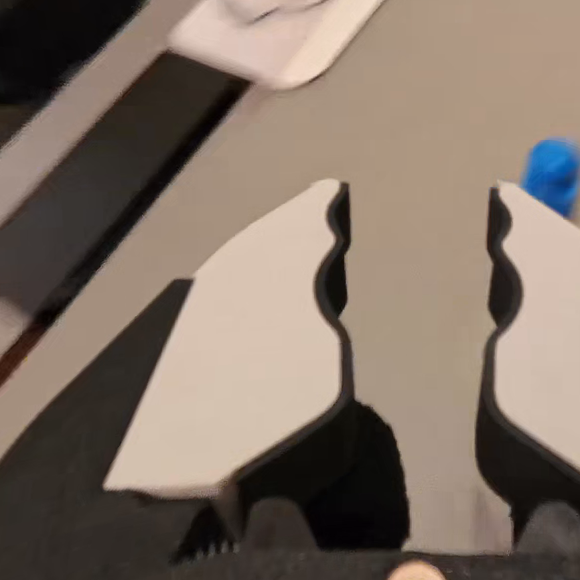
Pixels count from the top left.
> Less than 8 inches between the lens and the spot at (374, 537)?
no
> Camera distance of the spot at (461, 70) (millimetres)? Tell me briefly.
Measured from the camera, the spot at (461, 70) is 376 millimetres away.
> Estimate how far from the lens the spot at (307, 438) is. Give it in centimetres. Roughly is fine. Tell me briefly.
The depth of the spot at (307, 438) is 7 centimetres.
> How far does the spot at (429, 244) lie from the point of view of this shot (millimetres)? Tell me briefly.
The depth of the spot at (429, 244) is 336 millimetres.
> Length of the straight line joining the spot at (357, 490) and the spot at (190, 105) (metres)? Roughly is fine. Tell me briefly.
distance from the spot at (357, 490) to the spot at (190, 105) is roughly 0.33 metres
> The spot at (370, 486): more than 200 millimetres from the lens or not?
yes
